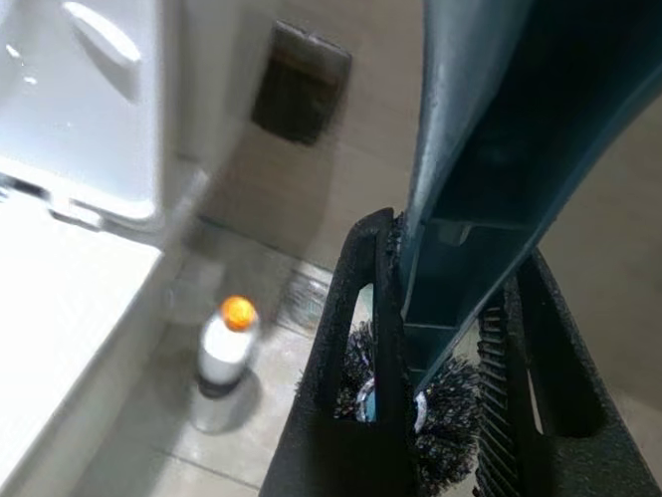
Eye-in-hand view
Looking at the orange cap at 239,313 and point 111,205, the camera sits closer to point 111,205.
Subtracting the depth of point 204,149 from that of point 393,76 gives 17 cm.
Between the orange cap at 239,313 and point 187,124, the distance is 24 cm.
From where the picture was taken, point 65,145 is about 47 cm away.
A string stretched from point 111,205 to point 393,76 would measure 37 cm.
